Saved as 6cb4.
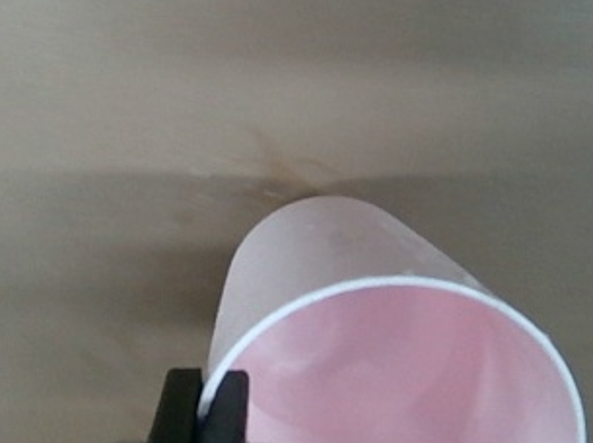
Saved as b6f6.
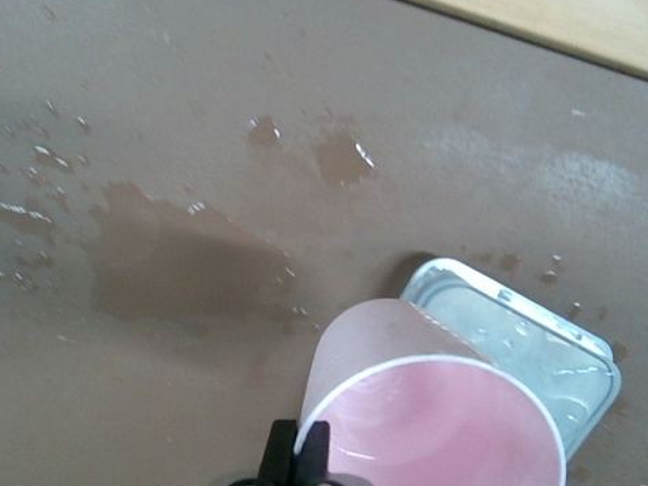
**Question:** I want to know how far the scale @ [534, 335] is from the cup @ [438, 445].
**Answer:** 12.6 cm

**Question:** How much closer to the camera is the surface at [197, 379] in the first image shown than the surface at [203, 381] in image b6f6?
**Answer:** 17.5 cm

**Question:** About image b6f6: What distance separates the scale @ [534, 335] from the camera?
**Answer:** 29.9 cm

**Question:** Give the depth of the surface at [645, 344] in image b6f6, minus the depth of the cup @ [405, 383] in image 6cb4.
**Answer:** 13.2 cm

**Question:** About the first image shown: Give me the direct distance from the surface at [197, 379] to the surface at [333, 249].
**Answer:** 4.0 cm

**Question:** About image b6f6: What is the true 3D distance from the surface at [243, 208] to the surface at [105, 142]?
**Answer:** 8.3 cm

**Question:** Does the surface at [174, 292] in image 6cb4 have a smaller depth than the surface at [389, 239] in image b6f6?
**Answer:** yes

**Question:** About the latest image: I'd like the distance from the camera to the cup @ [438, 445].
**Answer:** 20.2 cm

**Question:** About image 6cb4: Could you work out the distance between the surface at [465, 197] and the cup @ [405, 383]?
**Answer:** 6.3 cm

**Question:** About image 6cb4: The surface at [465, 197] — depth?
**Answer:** 24.2 cm

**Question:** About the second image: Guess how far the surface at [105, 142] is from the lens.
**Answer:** 29.7 cm

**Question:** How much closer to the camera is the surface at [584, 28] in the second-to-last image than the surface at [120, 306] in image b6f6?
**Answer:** 9.0 cm

